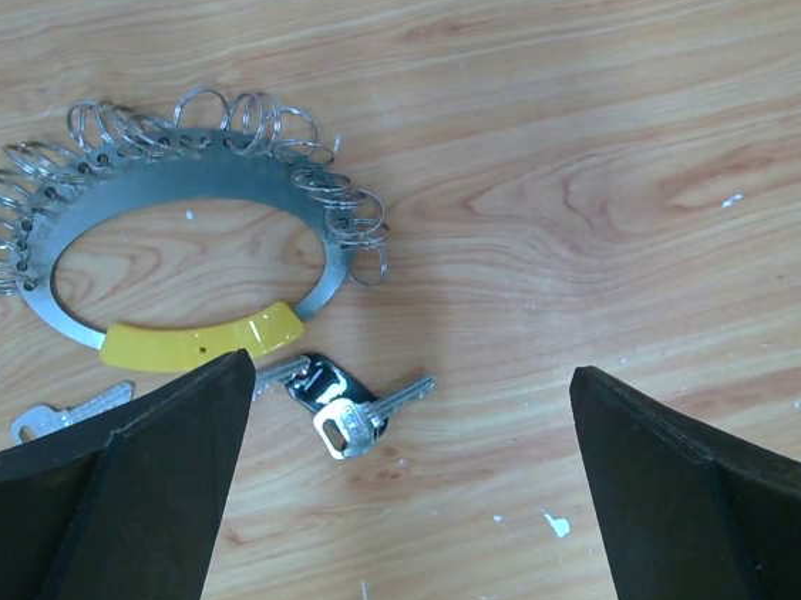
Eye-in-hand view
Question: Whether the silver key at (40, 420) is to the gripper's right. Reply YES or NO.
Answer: NO

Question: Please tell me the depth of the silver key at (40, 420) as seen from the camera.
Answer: about 0.227m

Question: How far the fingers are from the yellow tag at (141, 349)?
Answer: about 0.133m

